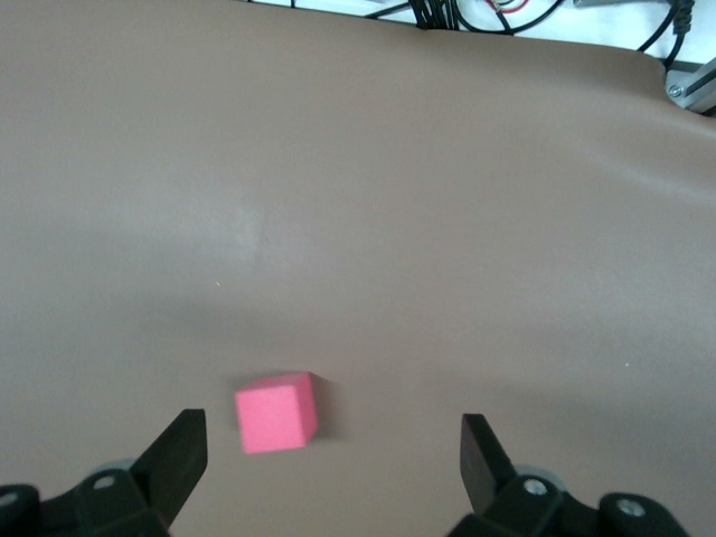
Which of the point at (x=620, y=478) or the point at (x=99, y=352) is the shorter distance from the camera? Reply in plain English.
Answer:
The point at (x=620, y=478) is closest.
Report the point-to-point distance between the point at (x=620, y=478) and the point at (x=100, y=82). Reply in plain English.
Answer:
approx 71.2 centimetres
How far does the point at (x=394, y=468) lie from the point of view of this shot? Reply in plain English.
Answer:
Somewhere near 45.6 centimetres.
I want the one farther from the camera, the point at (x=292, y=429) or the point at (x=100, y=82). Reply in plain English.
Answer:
The point at (x=100, y=82) lies farther out.
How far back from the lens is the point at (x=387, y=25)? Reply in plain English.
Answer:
It's about 46.4 centimetres away.
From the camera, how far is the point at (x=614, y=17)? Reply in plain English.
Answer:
Depth: 43.3 centimetres.
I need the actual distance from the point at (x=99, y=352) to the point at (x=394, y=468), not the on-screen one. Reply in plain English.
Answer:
35.9 centimetres
